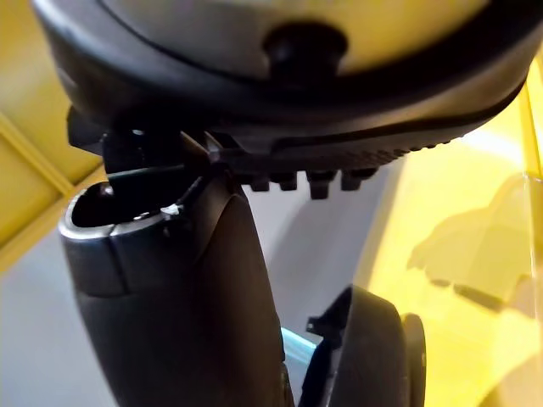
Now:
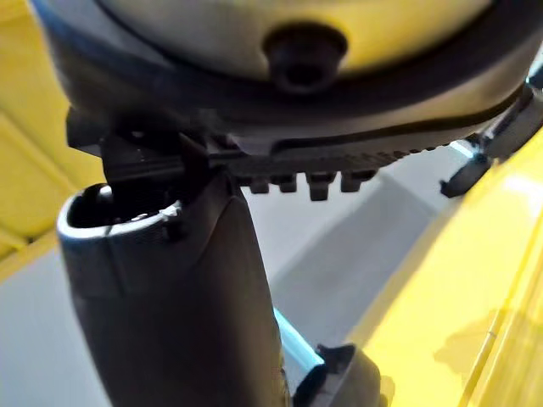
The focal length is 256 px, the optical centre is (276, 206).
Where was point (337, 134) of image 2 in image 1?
on the gripper
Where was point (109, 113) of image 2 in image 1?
on the gripper
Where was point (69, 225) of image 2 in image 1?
on the gripper
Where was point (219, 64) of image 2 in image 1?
on the gripper
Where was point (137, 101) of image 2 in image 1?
on the gripper
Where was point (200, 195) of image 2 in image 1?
on the gripper
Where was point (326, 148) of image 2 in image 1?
on the gripper
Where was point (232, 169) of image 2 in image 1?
on the gripper
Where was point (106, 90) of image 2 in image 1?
on the gripper
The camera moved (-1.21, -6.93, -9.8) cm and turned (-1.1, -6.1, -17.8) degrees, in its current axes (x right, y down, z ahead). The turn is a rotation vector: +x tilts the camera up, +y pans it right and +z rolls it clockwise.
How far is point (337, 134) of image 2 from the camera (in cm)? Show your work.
In image 1: it moves with the camera, so can't triangulate
Depth by eye ≈ 6.4 cm
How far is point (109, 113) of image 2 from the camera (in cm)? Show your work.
In image 1: it moves with the camera, so can't triangulate
Depth by eye ≈ 6.1 cm
